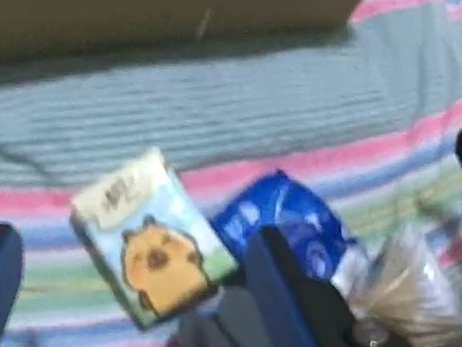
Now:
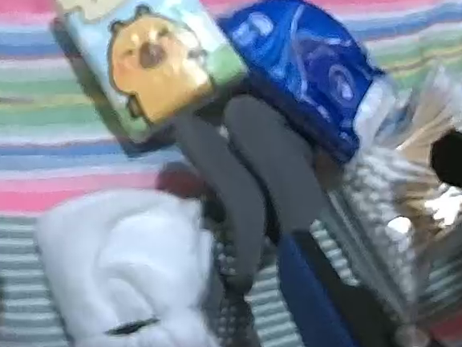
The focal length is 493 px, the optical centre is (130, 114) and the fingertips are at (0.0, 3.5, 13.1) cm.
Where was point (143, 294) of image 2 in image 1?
out of view
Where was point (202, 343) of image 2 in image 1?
out of view
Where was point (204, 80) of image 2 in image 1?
[201, 279]
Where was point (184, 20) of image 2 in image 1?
[183, 228]
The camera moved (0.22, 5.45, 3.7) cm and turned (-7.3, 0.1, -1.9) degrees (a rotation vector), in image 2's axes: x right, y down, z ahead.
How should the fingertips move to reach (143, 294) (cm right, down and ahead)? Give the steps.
Same point in image 1: out of view, so can't triangulate
Depth ≈ 12.2 cm
Right of the camera ≈ 0.3 cm
Down from the camera ≈ 4.7 cm
From the fingertips = (right, down, depth) - fingertips = (0.3, 4.7, 12.2) - (0.0, 3.5, 13.1) = (0.3, 1.2, -0.9) cm
Is that point where the fingertips would close? yes
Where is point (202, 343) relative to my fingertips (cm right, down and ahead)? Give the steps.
Same point in image 1: out of view, so can't triangulate
Depth ≈ 11.9 cm
Right of the camera ≈ 1.9 cm
Down from the camera ≈ 6.0 cm
From the fingertips = (right, down, depth) - fingertips = (1.9, 6.0, 11.9) - (0.0, 3.5, 13.1) = (1.9, 2.5, -1.2) cm
Is that point where the fingertips would close? no
